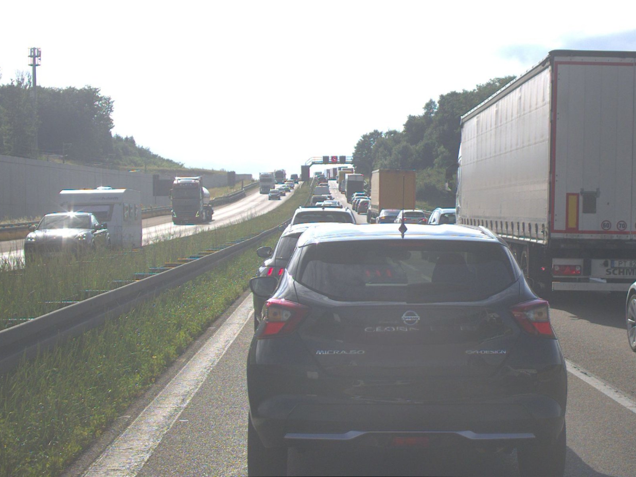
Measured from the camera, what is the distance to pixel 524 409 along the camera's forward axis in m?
6.96

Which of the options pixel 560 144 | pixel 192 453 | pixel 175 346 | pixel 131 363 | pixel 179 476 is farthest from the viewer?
pixel 560 144

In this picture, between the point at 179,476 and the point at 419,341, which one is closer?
the point at 419,341

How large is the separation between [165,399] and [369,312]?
4.54 m

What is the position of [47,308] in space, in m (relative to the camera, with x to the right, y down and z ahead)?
(-2.36, 0.61, 11.88)

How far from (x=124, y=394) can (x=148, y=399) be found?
0.71 metres

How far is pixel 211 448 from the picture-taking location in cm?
895

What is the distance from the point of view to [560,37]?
810 inches

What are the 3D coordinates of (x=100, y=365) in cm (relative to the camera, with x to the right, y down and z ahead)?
(-163, 95, 1024)

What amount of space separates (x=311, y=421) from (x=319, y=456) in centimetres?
55

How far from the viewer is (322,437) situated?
708cm

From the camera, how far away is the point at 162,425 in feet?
32.4

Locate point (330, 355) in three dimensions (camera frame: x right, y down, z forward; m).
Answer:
(0.07, 0.61, 7.15)

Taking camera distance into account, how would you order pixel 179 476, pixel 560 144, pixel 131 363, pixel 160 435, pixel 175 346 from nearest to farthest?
1. pixel 179 476
2. pixel 160 435
3. pixel 131 363
4. pixel 175 346
5. pixel 560 144

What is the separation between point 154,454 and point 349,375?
2152mm

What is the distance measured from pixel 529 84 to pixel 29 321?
1605cm

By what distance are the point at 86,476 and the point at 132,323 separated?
5.59 meters

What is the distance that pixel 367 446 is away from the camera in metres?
7.01

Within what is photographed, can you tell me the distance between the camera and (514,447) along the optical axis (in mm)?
6964

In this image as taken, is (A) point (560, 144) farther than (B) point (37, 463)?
Yes

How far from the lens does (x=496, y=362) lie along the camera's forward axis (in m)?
6.99

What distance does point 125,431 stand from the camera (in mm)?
9571

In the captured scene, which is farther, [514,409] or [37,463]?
[37,463]
